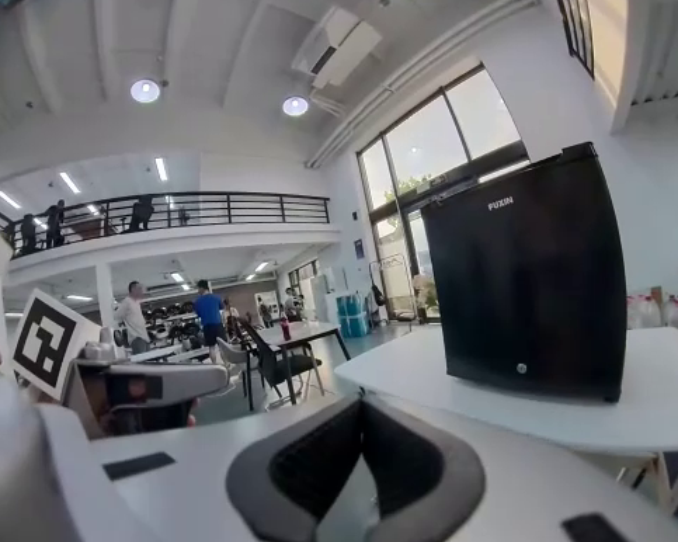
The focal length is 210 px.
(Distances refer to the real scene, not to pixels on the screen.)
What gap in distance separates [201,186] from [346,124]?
3519mm

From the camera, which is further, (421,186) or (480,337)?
(421,186)

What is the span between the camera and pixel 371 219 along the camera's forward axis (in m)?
5.127

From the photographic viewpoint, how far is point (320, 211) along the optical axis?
19.051ft

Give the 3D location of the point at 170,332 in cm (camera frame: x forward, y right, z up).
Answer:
(341.0, -320.0, -106.8)

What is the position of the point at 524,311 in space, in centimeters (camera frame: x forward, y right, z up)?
(32.0, 36.2, -7.3)

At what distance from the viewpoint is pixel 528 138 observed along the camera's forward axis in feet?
6.798

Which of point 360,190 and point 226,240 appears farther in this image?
point 360,190

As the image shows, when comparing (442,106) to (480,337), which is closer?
(480,337)

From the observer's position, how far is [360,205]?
198.93 inches

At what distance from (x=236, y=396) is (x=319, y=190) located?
5.315 metres

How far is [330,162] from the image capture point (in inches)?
228.37

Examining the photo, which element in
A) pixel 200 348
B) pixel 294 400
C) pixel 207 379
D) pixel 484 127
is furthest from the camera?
pixel 200 348

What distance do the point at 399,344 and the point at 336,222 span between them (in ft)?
16.885

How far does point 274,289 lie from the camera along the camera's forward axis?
7042 millimetres

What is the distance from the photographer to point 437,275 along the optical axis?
1.650 feet

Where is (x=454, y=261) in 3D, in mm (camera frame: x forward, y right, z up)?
(456, 269, 25)

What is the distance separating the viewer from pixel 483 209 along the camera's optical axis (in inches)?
14.88

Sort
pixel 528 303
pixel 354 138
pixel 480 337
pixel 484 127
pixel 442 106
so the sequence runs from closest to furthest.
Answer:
1. pixel 528 303
2. pixel 480 337
3. pixel 484 127
4. pixel 442 106
5. pixel 354 138

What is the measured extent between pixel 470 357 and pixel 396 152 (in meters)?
5.016

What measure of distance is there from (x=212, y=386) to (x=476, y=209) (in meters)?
0.525

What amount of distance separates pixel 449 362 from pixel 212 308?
4.153 metres

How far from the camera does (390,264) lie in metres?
4.774
